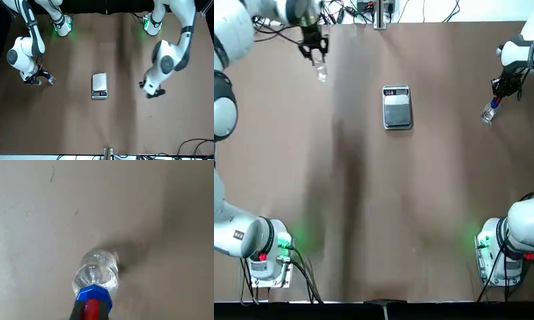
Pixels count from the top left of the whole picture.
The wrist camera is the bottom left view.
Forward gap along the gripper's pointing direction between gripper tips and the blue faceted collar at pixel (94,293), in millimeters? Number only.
9

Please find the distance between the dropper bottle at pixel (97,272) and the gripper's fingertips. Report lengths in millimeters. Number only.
58

